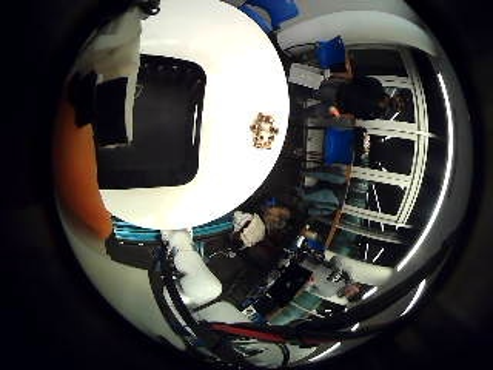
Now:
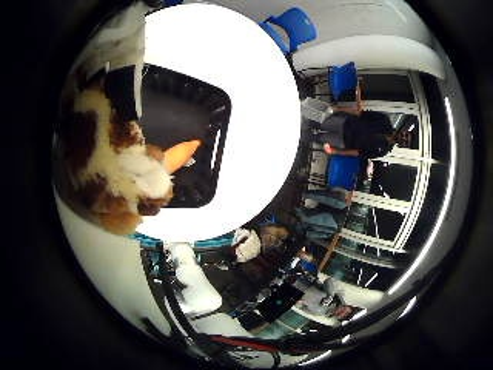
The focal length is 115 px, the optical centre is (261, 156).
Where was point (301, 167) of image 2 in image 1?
[297, 147]
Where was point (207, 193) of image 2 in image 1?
[188, 170]
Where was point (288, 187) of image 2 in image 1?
[287, 167]
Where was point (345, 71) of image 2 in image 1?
[333, 45]
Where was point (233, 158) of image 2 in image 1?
[218, 135]
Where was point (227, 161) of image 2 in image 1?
[212, 139]
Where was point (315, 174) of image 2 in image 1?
[311, 153]
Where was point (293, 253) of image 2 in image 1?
[297, 232]
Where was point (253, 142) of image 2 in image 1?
[238, 118]
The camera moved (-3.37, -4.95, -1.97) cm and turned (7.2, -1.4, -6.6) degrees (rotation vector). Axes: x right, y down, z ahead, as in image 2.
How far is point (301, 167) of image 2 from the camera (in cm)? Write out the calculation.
Match in image 1: (297, 147)
Lens distortion: small
Without the rotation = (297, 147) rotated by (-7.2, 1.4, 6.6) degrees = (300, 166)
Parallax in x = 300 − 301 = -1 px, too small to triangulate
Depth ≈ 230.8 cm
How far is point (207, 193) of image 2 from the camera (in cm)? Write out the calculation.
Match in image 1: (188, 170)
Lens distortion: too large to triangulate
Depth ≈ 28.1 cm
